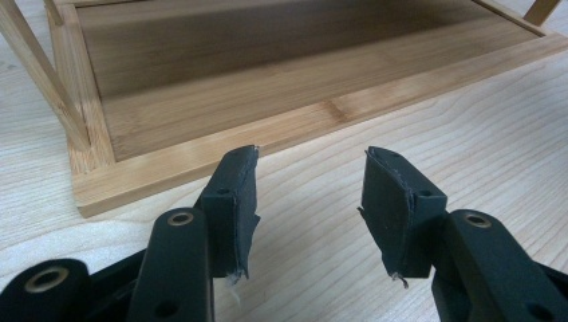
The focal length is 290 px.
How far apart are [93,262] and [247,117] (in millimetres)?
113

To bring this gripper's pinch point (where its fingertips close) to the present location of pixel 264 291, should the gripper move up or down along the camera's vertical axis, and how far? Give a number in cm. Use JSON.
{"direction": "down", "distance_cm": 5.0}

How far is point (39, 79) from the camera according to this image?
4.77 inches

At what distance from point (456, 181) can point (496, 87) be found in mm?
130

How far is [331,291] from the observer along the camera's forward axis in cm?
13.1

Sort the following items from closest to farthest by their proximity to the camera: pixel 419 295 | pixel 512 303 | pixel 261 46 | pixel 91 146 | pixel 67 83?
1. pixel 512 303
2. pixel 419 295
3. pixel 91 146
4. pixel 67 83
5. pixel 261 46

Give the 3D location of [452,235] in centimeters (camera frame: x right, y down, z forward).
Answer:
(3.9, 1.7, 6.8)

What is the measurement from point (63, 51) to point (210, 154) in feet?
0.472

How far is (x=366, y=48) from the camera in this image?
0.850 ft

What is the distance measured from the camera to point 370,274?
13.8 cm

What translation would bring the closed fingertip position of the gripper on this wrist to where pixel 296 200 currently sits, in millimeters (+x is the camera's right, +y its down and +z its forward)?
(-3, 14, 45)

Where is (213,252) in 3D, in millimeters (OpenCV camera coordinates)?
(-19, 25, 78)

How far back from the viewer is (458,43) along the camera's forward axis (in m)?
0.286

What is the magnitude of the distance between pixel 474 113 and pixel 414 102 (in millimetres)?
50

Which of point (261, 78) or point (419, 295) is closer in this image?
point (419, 295)

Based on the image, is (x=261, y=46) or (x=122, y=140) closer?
(x=122, y=140)

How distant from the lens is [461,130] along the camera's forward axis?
0.210 meters

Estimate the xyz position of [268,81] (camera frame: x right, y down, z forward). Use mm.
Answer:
(-11, -59, 215)

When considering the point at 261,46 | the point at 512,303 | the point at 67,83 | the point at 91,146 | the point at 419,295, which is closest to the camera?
the point at 512,303

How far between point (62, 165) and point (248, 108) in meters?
0.110

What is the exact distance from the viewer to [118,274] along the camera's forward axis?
0.065 meters

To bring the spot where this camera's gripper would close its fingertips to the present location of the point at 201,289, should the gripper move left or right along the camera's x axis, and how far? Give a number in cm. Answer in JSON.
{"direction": "left", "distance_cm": 2.4}

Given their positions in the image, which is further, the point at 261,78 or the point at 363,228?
the point at 261,78

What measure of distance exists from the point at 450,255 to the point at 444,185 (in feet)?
0.398

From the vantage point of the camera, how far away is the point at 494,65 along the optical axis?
0.258 metres

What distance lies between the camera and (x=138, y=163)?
15.2cm

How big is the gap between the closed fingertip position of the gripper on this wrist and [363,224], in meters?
0.058
